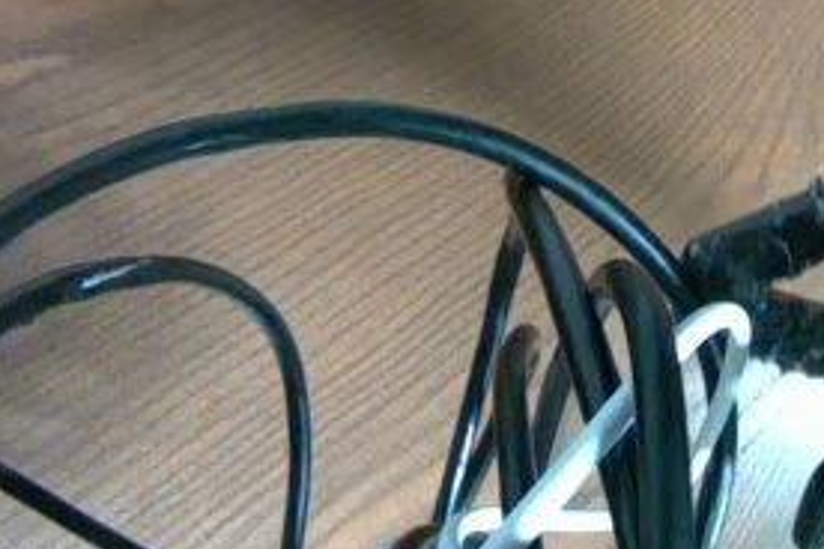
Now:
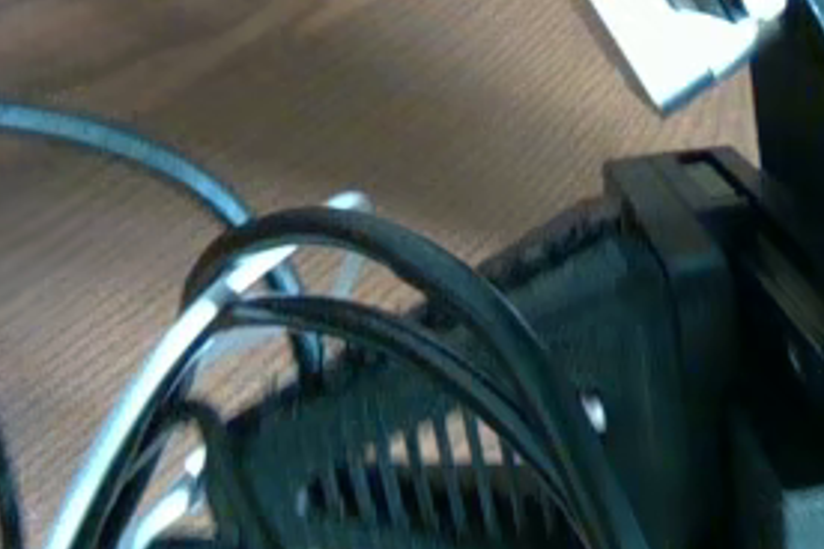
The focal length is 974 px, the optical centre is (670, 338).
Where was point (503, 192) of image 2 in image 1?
[580, 132]
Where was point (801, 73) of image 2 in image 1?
moved
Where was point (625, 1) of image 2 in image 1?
moved
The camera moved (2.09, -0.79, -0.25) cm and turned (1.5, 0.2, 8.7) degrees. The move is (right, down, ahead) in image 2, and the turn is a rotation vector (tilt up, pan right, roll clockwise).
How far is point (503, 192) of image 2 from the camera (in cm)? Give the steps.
In image 1: (580, 132)
Lens distortion: small
With the camera's turn undone = (580, 132) rotated by (-1.5, -0.2, -8.7) degrees = (549, 174)
Disparity in x = 549 - 503 = 46 px
Pixels from centre = 549 - 670 = -121 px
Depth = (focal length * move right - pixels from centre * move ahead) / disparity = (974 * 2.09 - (-121) * (-0.25)) / 46 = (2035.66 - 30.25) / 46 = 2005.41 / 46 = 43.6 cm
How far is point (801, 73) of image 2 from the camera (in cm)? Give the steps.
In image 1: it moved, so can't triangulate
Depth by eye: about 13.9 cm
